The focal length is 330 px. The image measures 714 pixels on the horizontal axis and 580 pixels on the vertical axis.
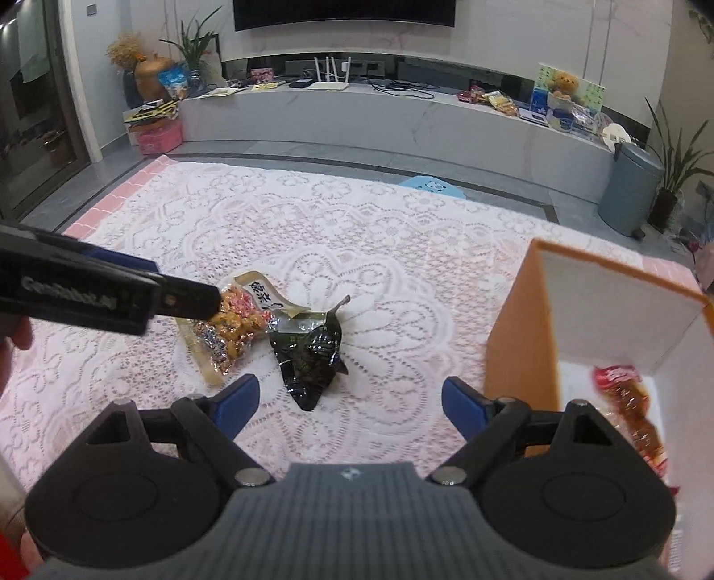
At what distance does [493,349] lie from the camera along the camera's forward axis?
0.26 m

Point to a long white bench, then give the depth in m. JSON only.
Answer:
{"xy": [402, 116], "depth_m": 1.427}

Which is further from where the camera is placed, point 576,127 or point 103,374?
point 576,127

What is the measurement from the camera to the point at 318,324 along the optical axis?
27.4cm

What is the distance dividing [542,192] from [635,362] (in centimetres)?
142.2

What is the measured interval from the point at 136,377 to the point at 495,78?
6.269 feet

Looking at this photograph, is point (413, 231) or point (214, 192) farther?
point (214, 192)

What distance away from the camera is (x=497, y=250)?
38.8 cm

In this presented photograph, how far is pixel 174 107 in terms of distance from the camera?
65.18 inches

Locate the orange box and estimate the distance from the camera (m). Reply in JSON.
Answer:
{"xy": [518, 353], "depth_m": 0.196}

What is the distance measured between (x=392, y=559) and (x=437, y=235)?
0.40 m

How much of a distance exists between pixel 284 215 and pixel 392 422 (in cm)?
30.6

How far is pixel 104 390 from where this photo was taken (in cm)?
24.9

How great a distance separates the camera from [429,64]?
4.706 ft

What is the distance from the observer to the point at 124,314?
0.310ft

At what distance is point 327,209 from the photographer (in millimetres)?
446

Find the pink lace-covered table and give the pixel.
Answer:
[357, 232]

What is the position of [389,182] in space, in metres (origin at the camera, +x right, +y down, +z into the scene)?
(0.160, -0.511, 1.378)

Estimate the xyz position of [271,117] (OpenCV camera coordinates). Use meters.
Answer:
(-0.448, -1.014, 1.615)

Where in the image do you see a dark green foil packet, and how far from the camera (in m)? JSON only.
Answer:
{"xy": [310, 357], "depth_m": 0.250}

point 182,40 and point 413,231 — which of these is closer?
point 413,231

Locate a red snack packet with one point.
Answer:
(634, 411)
